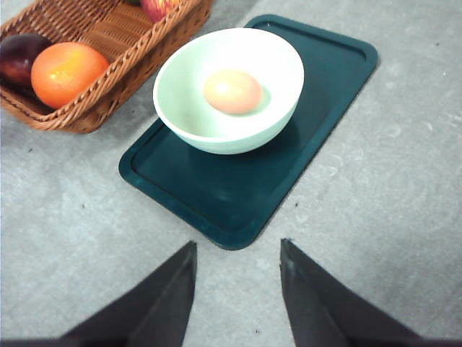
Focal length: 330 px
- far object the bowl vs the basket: The basket.
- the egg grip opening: 0.058 m.
